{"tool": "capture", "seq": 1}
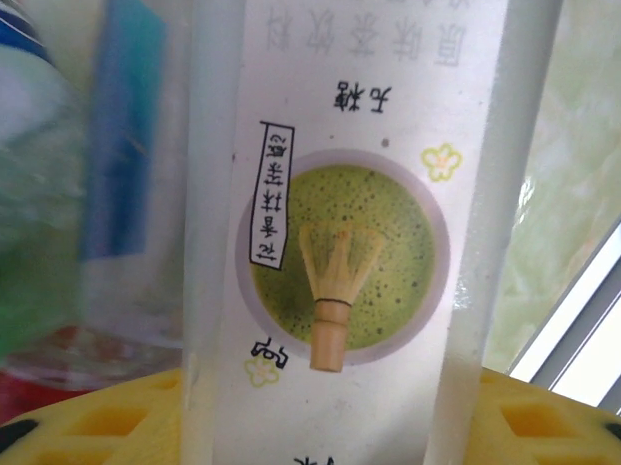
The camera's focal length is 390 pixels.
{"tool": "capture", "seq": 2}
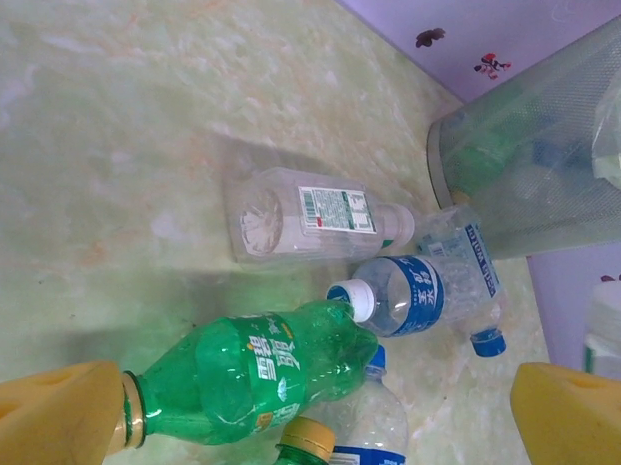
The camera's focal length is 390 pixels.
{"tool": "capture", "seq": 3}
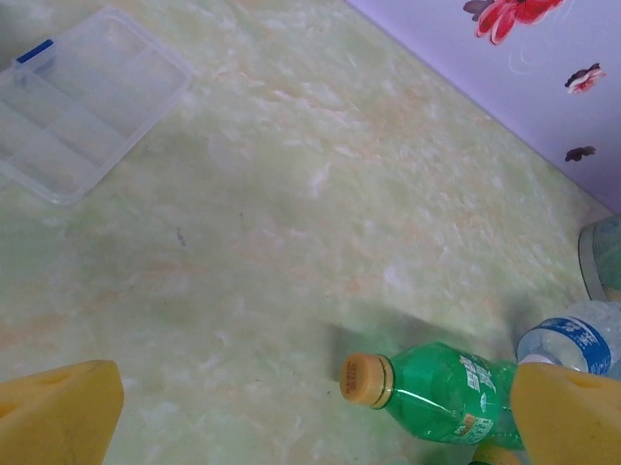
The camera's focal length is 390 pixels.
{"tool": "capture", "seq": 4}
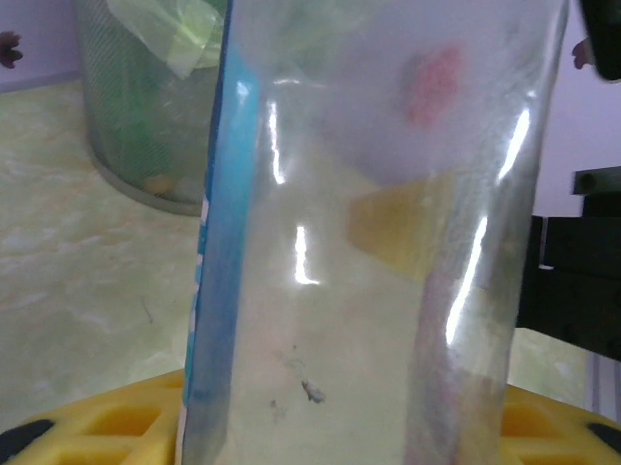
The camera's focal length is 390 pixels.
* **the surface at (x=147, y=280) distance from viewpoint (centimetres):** 34
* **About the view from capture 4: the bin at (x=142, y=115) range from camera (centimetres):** 32
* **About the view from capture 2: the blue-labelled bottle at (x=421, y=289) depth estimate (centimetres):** 29
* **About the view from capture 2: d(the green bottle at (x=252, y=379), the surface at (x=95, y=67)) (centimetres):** 20
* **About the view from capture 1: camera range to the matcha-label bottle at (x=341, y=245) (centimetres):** 5
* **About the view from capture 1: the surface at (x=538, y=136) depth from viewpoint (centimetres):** 16
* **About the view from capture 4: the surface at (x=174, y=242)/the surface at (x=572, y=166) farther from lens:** surface at (x=572, y=166)
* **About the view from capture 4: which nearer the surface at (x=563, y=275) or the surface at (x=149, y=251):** surface at (x=563, y=275)
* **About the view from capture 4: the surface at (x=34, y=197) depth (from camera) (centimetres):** 35
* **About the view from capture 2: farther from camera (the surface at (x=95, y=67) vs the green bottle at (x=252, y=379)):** surface at (x=95, y=67)
